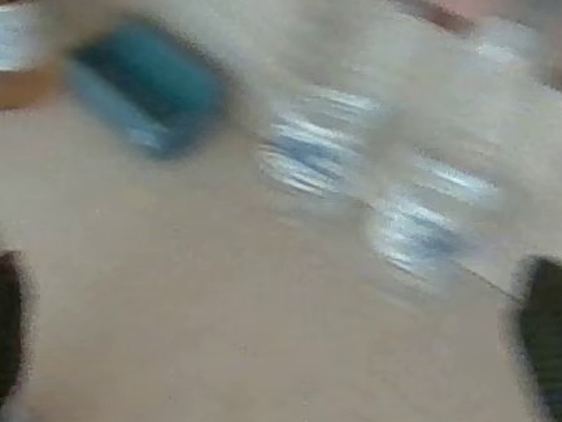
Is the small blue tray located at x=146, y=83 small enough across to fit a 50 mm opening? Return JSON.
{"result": false}
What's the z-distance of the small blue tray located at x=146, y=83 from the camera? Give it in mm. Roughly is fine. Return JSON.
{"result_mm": 629}
